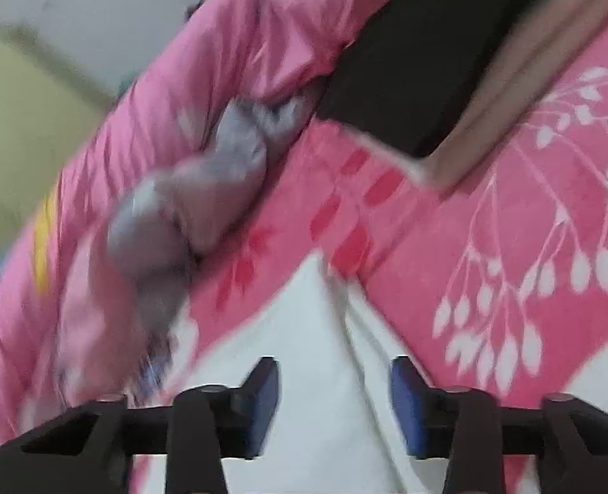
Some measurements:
Which is nearer to the camera, would you say: the point at (x=214, y=436) or the point at (x=174, y=345)?
[A] the point at (x=214, y=436)
[B] the point at (x=174, y=345)

[A] the point at (x=214, y=436)

Need depth of the point at (x=558, y=212) from the camera.
[A] 204 millimeters
[B] 142 millimeters

[A] 204 millimeters

what depth is the point at (x=375, y=188) at
[A] 684 millimeters
[B] 1184 millimeters
[C] 395 millimeters

[C] 395 millimeters

How far away from the viewer does the point at (x=202, y=124) sit?
[A] 650 millimeters
[B] 1391 millimeters

[A] 650 millimeters

